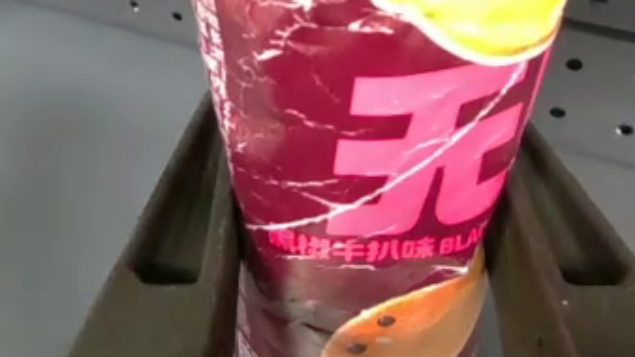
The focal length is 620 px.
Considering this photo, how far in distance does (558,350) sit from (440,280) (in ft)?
0.069

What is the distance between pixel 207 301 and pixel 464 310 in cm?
4.6

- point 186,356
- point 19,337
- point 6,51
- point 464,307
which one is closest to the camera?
point 186,356

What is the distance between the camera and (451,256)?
0.301 feet

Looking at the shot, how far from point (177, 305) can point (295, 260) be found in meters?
0.019

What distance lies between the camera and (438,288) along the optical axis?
0.095 meters

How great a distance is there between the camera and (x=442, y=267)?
93 mm

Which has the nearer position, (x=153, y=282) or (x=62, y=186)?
(x=153, y=282)

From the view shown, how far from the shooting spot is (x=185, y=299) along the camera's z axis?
3.15 inches

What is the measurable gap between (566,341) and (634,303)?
0.036ft

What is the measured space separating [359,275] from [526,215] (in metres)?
0.026

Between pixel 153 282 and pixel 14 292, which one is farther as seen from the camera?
pixel 14 292

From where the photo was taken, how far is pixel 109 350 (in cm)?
7.5

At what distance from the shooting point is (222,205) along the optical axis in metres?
0.093

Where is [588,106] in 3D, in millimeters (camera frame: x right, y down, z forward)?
(102, -27, 229)

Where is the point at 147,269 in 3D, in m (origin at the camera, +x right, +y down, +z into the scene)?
(-0.023, 0.012, 0.085)

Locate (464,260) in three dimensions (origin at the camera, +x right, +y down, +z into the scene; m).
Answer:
(0.022, 0.012, 0.095)

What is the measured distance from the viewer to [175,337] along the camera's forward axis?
76 mm

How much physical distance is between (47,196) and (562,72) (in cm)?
21.2

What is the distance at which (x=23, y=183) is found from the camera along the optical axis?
26.3cm

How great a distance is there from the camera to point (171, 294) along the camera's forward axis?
81 mm

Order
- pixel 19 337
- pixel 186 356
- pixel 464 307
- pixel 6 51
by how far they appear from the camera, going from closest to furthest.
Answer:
pixel 186 356 → pixel 464 307 → pixel 19 337 → pixel 6 51

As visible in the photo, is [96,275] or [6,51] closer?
[96,275]
